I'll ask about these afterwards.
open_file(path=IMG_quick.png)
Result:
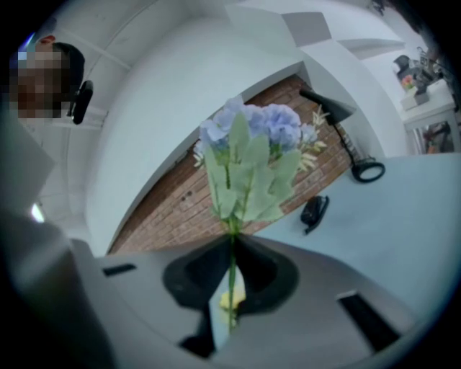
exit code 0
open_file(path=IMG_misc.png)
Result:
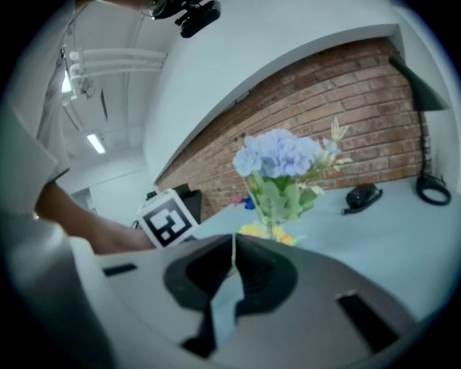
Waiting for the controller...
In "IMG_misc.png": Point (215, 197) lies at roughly 115.7 cm from the camera.
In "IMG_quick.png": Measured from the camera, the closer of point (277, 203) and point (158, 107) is point (277, 203).
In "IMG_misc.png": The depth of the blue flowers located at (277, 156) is 10.1 cm.
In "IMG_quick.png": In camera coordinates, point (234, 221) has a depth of 10.8 cm.
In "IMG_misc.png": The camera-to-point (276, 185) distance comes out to 11.3 cm.
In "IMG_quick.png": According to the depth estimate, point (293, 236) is 37.9 cm from the camera.
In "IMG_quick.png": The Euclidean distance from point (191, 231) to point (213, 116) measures 76.2 cm.
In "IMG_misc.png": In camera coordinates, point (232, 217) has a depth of 57.1 cm.
